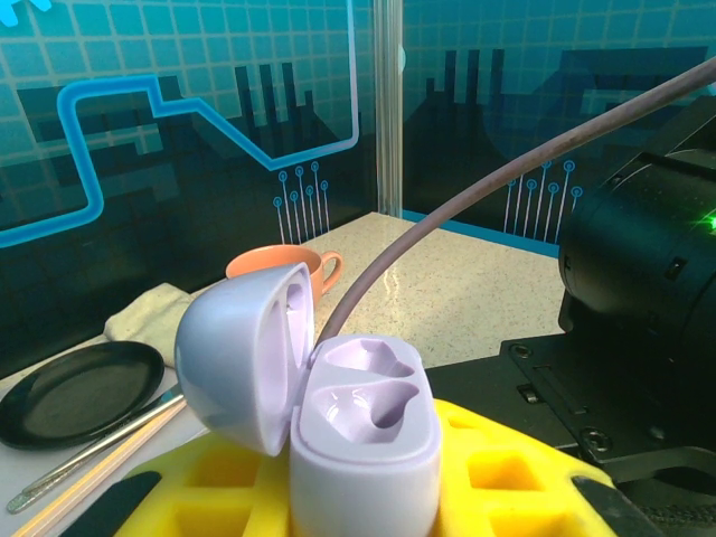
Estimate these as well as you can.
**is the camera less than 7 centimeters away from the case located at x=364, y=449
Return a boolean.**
True

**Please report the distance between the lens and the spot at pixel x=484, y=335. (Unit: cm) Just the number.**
51.5

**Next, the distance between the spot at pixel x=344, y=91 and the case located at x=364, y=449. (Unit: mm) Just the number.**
797

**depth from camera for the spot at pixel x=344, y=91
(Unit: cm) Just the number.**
77.4

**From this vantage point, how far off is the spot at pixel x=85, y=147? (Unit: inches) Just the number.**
19.5

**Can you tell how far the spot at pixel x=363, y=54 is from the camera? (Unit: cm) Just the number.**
78.1

